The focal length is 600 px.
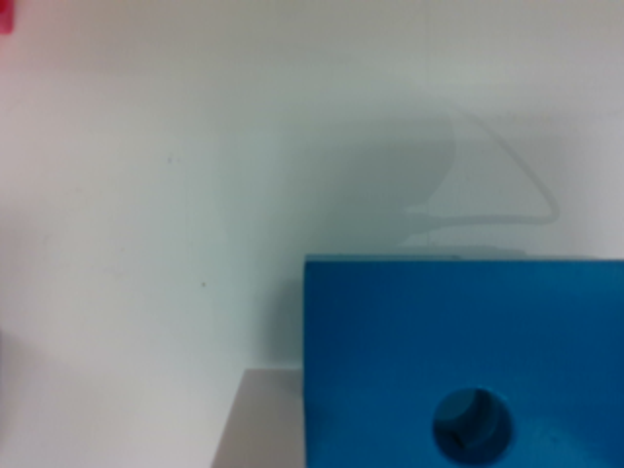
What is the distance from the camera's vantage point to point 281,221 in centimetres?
16.7

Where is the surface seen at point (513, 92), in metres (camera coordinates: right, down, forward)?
(0.056, -0.039, 0.169)

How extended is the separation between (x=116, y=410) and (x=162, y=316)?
29 millimetres

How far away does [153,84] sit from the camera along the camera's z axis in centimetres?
16.3

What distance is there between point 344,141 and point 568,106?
6.4 cm

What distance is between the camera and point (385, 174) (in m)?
0.17

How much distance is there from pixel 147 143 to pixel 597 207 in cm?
12.8

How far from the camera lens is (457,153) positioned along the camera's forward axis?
0.17 metres

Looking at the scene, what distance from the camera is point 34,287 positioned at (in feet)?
0.54

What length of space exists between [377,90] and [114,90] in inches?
2.82

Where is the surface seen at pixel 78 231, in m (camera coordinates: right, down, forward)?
(-0.064, 0.000, 0.164)

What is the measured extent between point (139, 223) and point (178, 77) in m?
0.04

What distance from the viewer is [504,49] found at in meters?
0.17

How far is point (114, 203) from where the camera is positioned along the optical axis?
0.16m

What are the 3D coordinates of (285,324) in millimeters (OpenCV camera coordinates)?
(-8, 26, 168)

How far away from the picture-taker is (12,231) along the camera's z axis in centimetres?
16.3

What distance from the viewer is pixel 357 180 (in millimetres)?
167

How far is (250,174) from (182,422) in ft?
0.23
